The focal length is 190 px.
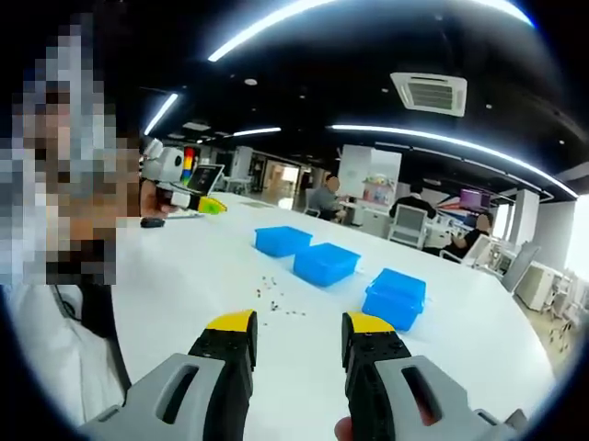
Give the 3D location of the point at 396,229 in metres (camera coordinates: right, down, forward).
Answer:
(1.170, 0.050, 2.089)

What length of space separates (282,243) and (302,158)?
411.7 centimetres

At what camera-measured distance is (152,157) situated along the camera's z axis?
266 mm

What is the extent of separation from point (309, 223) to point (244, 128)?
13.988 ft

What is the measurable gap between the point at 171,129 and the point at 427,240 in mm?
6391

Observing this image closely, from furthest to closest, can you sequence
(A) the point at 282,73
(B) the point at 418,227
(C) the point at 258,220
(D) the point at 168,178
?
(A) the point at 282,73 > (B) the point at 418,227 > (C) the point at 258,220 > (D) the point at 168,178

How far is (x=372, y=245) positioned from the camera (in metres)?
0.812

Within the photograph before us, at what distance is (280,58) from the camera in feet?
6.033

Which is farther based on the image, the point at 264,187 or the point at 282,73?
the point at 264,187

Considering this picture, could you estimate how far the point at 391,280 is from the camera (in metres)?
0.407

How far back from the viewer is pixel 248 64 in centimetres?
202.8

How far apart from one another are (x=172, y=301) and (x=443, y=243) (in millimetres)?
2860

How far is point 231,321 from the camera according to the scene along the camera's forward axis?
9.0cm

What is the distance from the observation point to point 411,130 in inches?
109.27

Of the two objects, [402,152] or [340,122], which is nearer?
[340,122]

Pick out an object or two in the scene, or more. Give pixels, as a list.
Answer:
- person (64,230)

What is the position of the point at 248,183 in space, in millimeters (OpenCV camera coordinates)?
(-1114, -977, 4402)

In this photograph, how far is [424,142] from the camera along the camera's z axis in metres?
3.117
